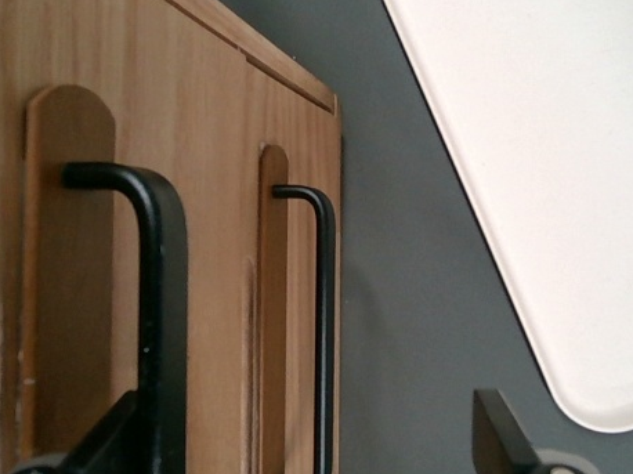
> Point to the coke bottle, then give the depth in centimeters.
no coke bottle in this image
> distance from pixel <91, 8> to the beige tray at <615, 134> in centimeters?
32.1
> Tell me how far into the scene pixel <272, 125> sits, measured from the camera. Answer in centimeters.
29.1
